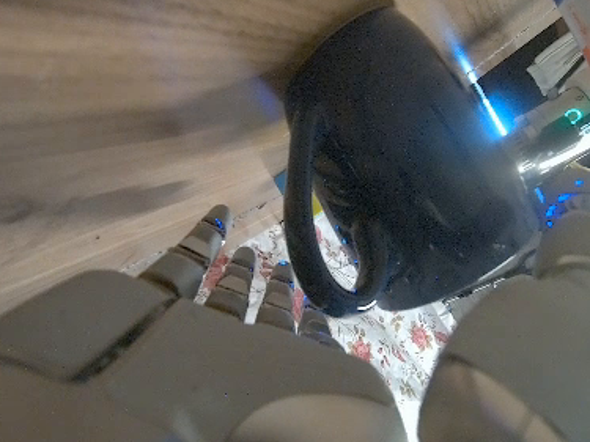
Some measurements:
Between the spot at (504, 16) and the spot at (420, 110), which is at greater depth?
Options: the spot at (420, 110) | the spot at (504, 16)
the spot at (504, 16)

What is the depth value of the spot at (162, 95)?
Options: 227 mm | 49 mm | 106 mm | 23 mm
106 mm

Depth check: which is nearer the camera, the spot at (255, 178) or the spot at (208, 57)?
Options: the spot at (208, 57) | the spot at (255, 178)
the spot at (208, 57)

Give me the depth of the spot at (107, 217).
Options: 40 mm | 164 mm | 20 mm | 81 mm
164 mm

